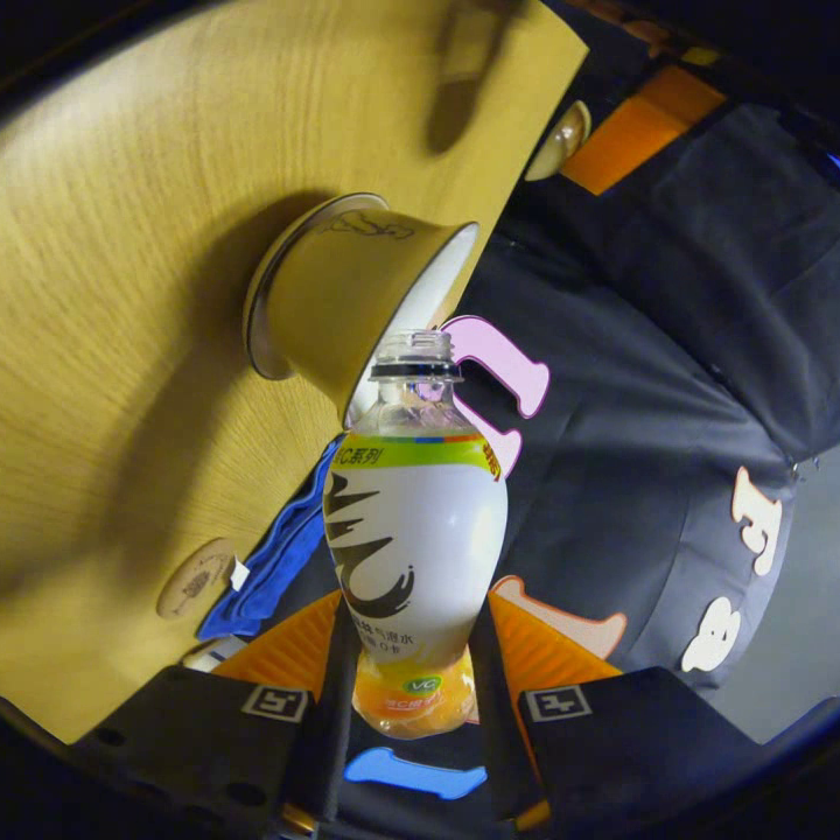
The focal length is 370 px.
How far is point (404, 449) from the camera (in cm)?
9.5
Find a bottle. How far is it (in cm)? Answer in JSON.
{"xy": [413, 488], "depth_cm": 9.2}
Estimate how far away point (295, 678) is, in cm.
7.4
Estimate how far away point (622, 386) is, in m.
0.690
